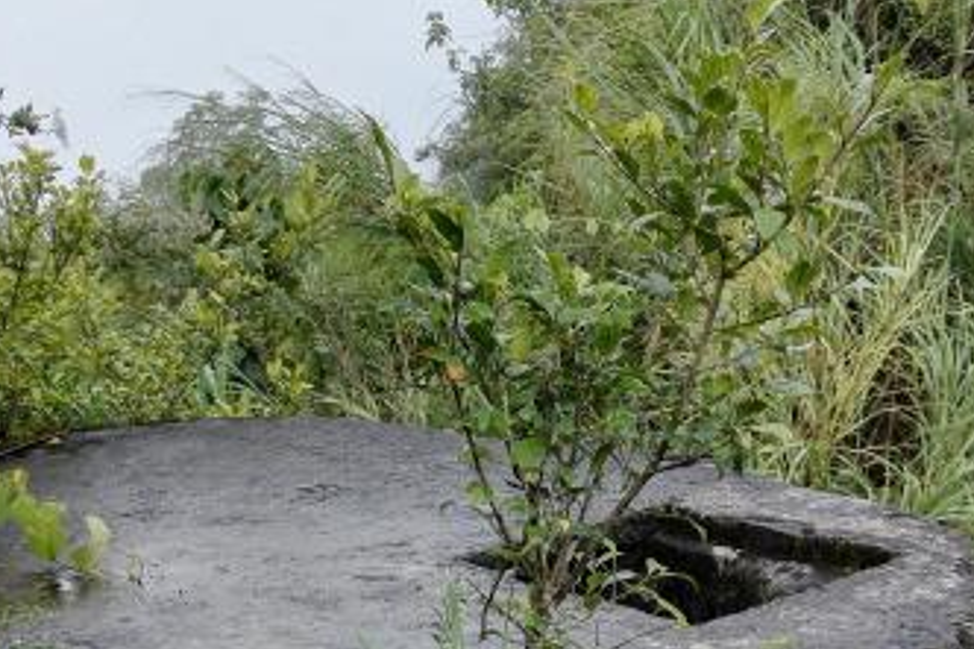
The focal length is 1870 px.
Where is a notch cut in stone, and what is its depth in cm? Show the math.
Pixel: (717, 565)
Endpoints: (467, 562), (890, 559)
Apparent size = √((890 − 467)² + (562 − 559)²) = 423 px
Real size ≈ 83.2 cm
Distance from the camera = focal length × real size / apparent size = 1870 × 83.2 / 423 = 367.8 cm
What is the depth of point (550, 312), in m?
2.476
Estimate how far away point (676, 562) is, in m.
3.795
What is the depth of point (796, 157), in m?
2.368
